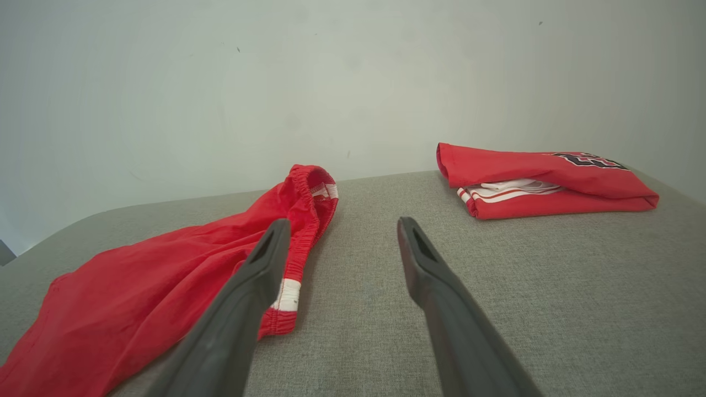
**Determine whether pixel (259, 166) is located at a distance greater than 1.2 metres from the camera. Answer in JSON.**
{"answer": false}

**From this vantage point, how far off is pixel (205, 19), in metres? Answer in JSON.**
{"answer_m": 0.499}

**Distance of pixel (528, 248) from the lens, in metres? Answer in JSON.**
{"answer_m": 0.239}

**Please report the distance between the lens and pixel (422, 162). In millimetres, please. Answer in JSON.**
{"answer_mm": 580}

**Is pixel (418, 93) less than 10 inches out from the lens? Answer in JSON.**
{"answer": false}

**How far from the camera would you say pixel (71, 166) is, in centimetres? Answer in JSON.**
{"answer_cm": 67.0}

